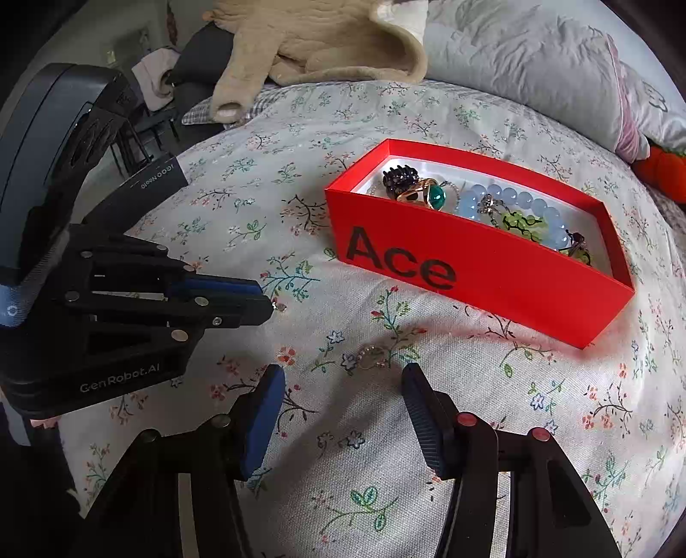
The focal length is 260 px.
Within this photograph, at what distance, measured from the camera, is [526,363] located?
0.111 metres

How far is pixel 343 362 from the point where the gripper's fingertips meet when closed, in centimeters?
1.1

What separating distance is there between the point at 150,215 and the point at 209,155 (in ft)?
0.515

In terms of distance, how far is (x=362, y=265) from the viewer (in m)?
0.170

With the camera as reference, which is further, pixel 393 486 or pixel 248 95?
pixel 248 95

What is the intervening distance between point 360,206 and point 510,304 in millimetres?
98

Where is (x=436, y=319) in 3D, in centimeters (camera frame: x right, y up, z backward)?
(5.1, -1.0, -14.1)

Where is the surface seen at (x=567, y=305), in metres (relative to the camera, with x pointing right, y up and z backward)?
(0.116, -0.002, -0.101)

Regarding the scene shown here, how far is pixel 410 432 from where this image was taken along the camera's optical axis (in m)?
0.106

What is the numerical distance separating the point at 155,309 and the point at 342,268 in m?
0.117

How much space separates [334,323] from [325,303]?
0.59 inches

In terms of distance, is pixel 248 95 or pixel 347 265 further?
pixel 248 95

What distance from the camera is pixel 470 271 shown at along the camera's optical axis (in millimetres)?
126

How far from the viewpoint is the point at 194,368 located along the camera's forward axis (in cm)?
13.6

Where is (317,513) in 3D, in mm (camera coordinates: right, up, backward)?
(-11, -89, -85)

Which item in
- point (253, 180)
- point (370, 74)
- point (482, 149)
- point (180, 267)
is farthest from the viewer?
point (370, 74)

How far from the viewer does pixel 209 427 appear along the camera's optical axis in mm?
69

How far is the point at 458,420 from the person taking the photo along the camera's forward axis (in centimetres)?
7.5

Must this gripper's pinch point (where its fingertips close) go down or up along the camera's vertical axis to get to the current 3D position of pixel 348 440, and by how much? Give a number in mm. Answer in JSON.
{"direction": "down", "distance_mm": 26}

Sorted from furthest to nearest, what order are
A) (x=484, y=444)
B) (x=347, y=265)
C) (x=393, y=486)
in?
(x=347, y=265) > (x=393, y=486) > (x=484, y=444)

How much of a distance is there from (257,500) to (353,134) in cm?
40.2

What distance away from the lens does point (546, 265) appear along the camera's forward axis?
0.095m

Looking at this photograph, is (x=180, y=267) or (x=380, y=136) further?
(x=380, y=136)

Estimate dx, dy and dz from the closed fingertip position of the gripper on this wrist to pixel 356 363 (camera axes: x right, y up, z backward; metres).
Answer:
(0.006, 0.004, -0.008)

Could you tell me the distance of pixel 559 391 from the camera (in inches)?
4.00

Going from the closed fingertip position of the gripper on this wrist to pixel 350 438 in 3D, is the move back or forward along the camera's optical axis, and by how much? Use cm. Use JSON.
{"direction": "back", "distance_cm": 2.0}

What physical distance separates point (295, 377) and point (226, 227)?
0.153 metres
